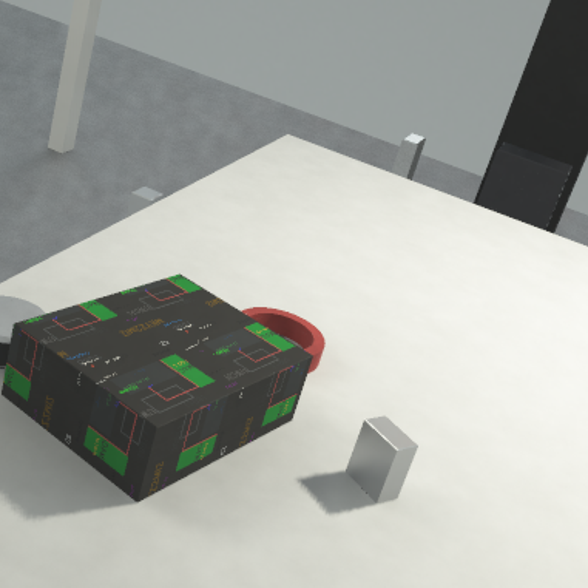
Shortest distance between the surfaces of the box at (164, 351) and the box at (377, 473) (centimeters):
7.8
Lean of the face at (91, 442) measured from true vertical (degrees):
0
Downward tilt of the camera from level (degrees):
25
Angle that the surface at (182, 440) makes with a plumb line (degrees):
0
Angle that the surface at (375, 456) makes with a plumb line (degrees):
0
